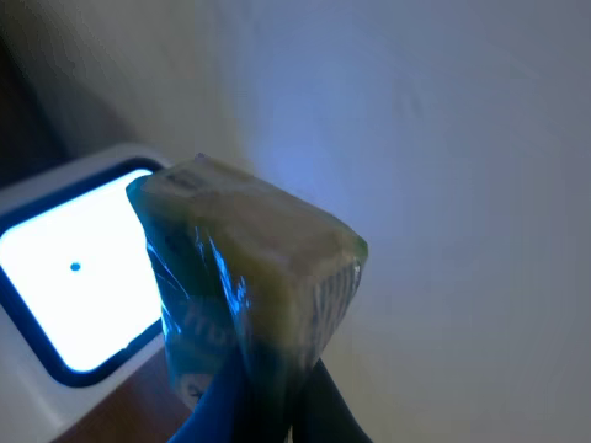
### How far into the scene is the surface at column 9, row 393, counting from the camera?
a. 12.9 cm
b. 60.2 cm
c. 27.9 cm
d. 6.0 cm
a

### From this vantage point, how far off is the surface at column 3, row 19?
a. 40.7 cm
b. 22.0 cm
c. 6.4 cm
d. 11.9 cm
b

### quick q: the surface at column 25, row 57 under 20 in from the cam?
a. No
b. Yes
b

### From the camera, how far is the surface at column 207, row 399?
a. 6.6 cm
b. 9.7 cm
a

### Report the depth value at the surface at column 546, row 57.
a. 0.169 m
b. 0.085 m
a

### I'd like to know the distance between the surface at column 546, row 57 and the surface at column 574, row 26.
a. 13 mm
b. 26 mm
a

